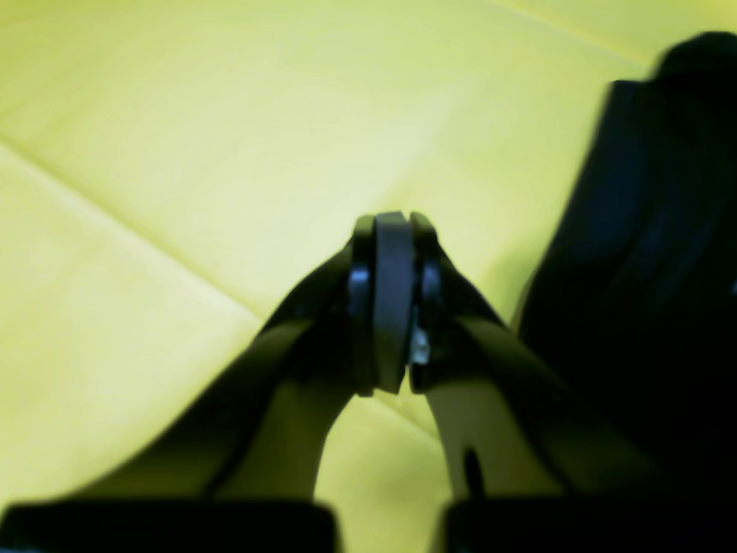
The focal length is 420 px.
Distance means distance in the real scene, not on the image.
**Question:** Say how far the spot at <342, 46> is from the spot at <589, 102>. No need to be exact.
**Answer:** ~14 centimetres

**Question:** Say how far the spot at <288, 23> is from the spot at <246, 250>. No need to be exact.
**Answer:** ~15 centimetres

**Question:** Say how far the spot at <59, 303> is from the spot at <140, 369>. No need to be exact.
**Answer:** ~6 centimetres

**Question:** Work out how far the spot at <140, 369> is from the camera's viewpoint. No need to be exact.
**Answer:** ~19 centimetres

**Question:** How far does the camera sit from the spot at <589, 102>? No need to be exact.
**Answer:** ~22 centimetres

